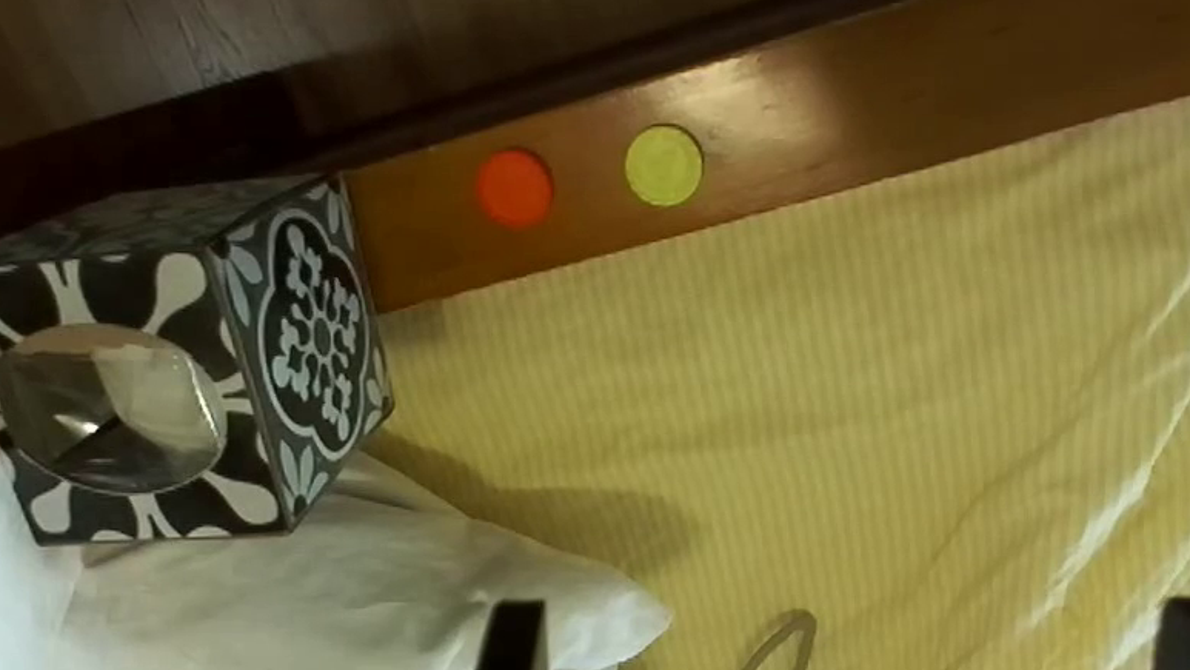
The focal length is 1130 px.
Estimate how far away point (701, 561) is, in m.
0.682
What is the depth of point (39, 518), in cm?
44.6
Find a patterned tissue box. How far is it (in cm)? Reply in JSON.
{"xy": [156, 324], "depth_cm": 41.5}
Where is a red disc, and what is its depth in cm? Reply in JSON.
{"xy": [511, 182], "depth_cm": 51.9}
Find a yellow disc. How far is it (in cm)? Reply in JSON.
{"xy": [662, 154], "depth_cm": 50.4}
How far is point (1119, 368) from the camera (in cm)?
56.4
